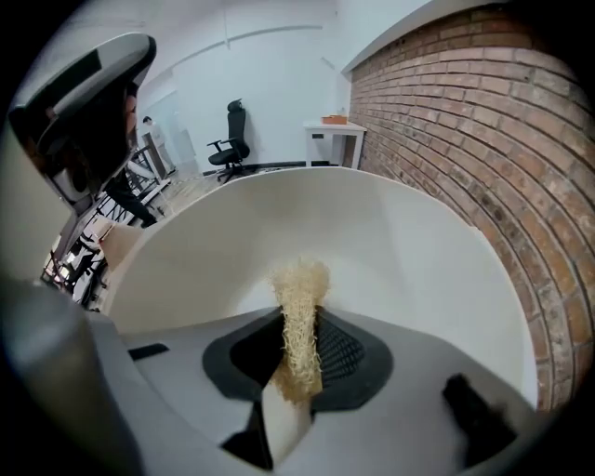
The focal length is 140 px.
Given the point at (261,170) and the office chair @ (233,130), return the one closer to the camera. -> The office chair @ (233,130).
Given the point at (267,125) and the point at (305,181), return the one closer to the camera. -> The point at (305,181).
Given the point at (215,136) and the point at (327,184), return the one closer to the camera. -> The point at (327,184).
